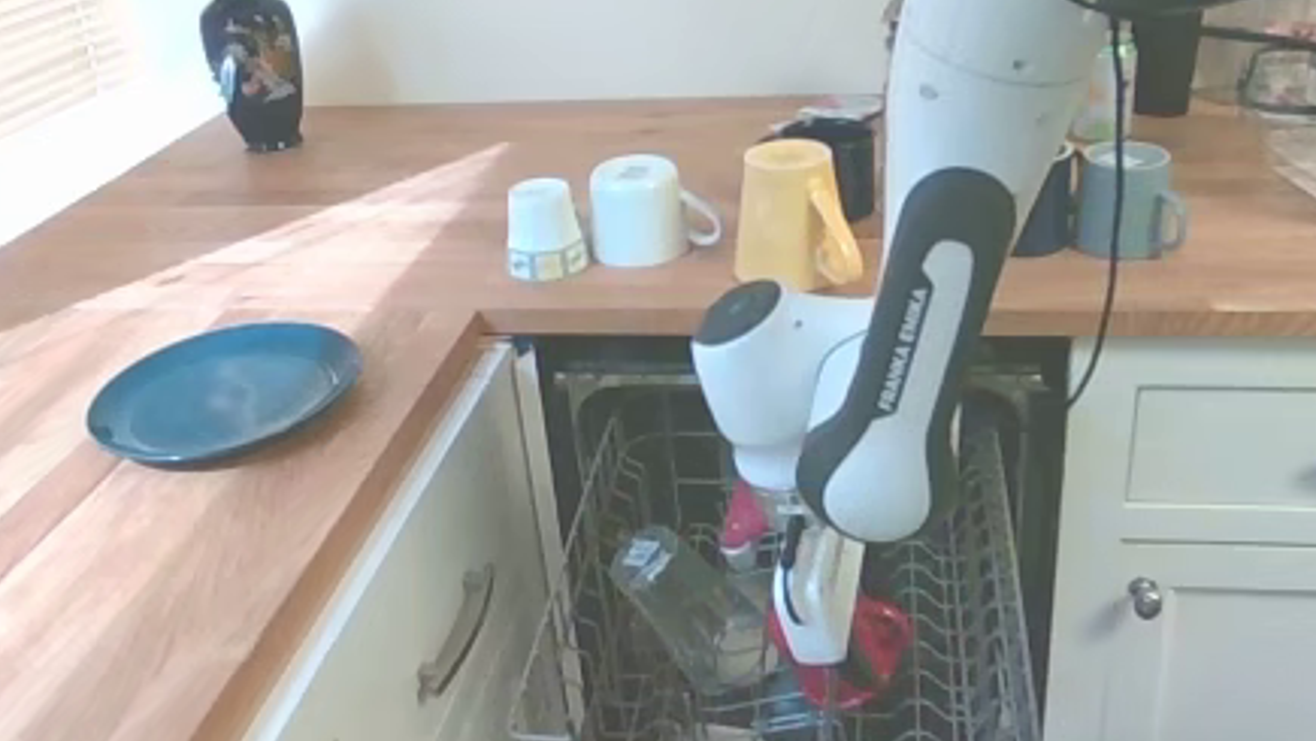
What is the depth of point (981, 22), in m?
0.616
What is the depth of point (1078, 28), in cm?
61.6
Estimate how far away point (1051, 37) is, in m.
0.614
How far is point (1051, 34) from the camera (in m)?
0.613
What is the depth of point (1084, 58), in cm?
63.3
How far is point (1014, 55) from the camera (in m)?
0.619
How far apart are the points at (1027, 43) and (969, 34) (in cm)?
2.9
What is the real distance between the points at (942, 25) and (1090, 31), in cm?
7.6
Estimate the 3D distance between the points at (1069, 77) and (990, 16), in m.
0.059
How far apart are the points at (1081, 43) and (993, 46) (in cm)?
4.7
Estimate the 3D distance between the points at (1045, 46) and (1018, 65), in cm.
1.6
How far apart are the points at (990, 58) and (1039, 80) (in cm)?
2.9
